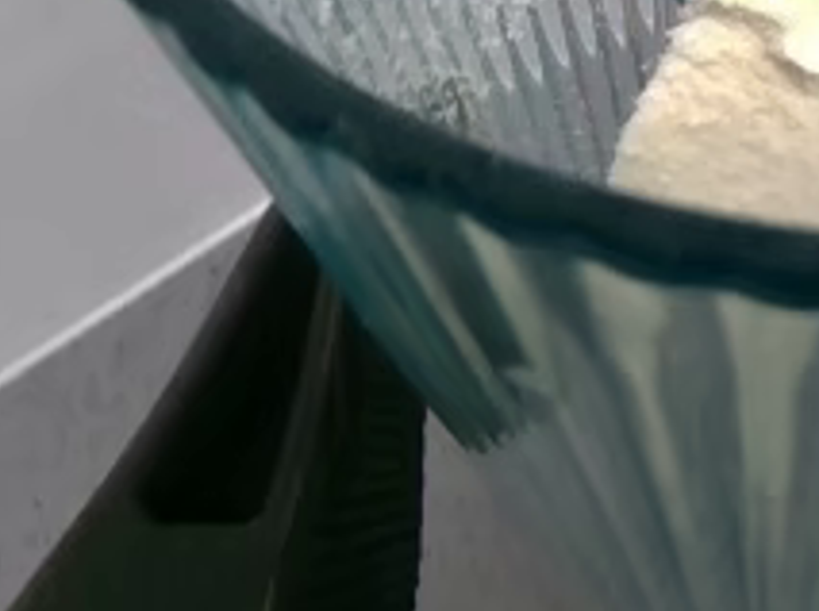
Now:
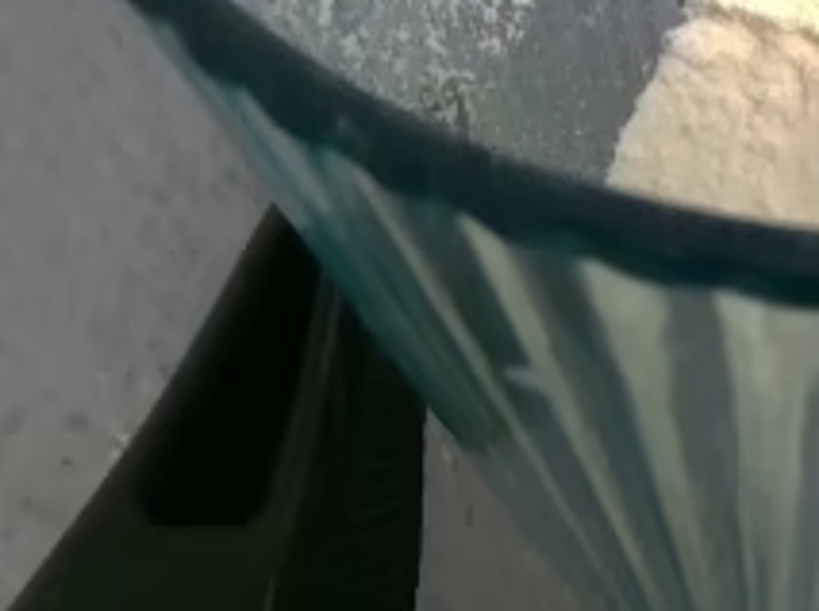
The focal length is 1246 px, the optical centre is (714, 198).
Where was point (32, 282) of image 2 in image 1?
hidden
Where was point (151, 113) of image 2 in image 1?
hidden
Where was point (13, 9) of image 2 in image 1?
[170, 340]
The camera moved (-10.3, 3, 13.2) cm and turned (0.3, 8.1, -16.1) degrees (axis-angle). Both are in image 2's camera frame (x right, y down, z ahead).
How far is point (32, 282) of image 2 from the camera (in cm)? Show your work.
Same point in image 1: hidden, so can't triangulate
Depth by eye: about 23.5 cm
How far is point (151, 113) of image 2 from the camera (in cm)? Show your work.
Same point in image 1: hidden, so can't triangulate
Depth by eye: about 25.5 cm
